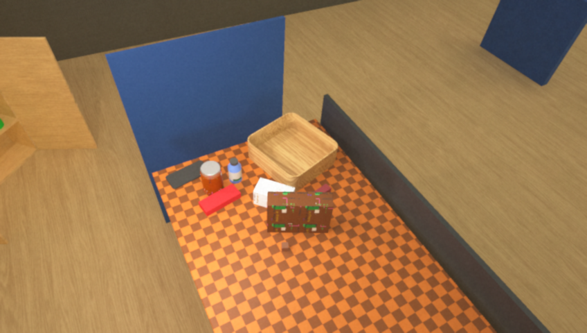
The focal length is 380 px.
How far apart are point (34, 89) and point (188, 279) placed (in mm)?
1439

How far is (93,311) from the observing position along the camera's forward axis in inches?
75.02

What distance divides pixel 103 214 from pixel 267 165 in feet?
4.440

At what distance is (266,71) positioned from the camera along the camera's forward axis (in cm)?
185.2

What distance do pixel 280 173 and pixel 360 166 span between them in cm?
37.1

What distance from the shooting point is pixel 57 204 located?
2319 mm

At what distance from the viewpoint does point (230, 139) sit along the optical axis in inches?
80.53

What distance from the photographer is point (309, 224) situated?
1.291 meters

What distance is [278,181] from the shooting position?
4.811ft

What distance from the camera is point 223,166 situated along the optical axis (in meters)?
1.516

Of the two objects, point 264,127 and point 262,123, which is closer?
point 264,127

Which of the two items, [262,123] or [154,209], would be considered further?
[154,209]

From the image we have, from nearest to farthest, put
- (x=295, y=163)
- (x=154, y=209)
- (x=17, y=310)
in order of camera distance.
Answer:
(x=295, y=163), (x=17, y=310), (x=154, y=209)

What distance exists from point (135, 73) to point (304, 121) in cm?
70.4

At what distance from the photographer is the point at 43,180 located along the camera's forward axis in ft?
7.993

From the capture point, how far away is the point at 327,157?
146.9 centimetres

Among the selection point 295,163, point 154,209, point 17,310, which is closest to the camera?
point 295,163

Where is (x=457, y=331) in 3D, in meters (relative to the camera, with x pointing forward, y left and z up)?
(1.131, -0.484, -0.486)

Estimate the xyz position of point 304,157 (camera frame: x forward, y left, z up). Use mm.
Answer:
(1568, -44, 38)

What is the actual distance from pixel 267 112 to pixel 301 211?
0.933m

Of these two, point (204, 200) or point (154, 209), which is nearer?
point (204, 200)

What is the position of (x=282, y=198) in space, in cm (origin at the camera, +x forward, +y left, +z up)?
(122.8, 3.7, -10.3)

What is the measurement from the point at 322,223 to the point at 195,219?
448mm
